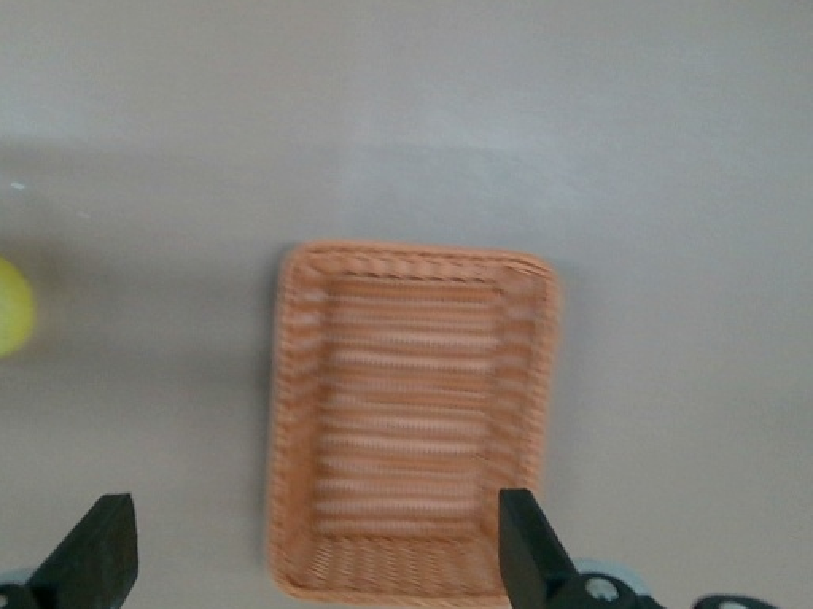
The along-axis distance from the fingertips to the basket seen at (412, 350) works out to 438 mm.
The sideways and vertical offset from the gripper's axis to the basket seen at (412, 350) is 68 mm to the right and 63 mm down.
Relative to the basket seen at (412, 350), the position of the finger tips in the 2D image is lower.
